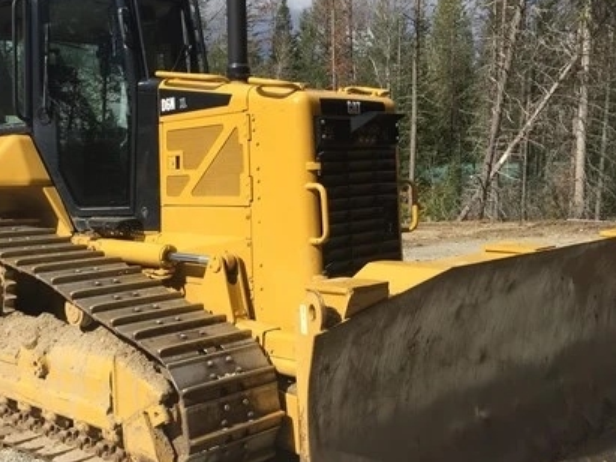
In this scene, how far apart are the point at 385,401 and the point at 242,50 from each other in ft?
7.45

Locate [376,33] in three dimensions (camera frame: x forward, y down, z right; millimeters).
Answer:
(36864, -8538, 2966)

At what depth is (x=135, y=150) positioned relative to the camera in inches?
203

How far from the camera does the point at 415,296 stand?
3.63 metres

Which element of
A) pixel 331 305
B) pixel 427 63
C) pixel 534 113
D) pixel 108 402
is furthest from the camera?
pixel 427 63

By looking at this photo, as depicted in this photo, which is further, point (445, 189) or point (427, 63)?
point (427, 63)

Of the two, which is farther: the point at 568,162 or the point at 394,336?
the point at 568,162

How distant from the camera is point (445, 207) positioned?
25.7 meters

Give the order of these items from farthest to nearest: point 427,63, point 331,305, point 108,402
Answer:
1. point 427,63
2. point 108,402
3. point 331,305

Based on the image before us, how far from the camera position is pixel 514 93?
27070 millimetres

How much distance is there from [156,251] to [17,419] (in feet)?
4.71

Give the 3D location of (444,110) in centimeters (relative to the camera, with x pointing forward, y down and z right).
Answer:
(3591, -508, 574)

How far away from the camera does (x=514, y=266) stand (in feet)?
13.9

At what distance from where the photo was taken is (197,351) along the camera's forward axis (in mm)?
4038

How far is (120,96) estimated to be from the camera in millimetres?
5172

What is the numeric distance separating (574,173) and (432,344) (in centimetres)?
2245

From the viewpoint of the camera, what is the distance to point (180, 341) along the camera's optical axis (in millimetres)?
4058

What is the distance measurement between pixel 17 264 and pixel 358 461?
2449 millimetres

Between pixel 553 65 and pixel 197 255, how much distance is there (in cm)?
2323

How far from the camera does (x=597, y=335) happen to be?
513cm

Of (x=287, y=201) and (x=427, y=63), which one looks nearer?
(x=287, y=201)

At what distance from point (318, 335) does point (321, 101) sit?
1660 mm

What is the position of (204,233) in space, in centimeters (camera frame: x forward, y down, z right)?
(485, 1, -60)
